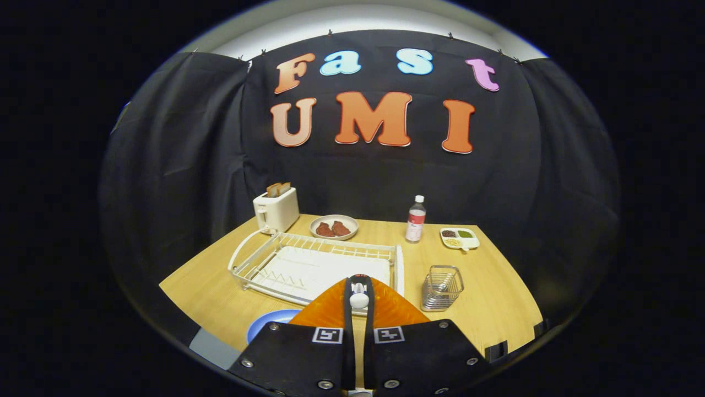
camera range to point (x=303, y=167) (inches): 34.3
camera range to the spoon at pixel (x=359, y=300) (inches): 4.0
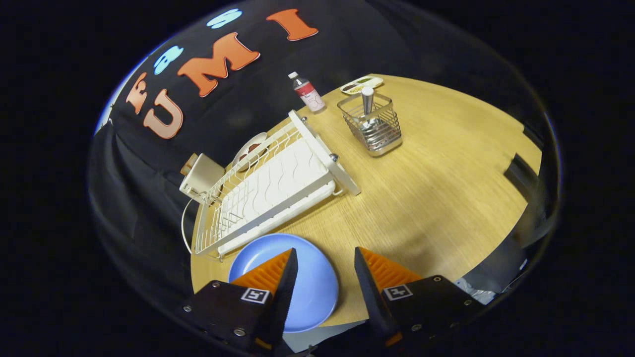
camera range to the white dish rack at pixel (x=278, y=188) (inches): 14.0
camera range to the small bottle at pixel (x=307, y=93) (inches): 16.6
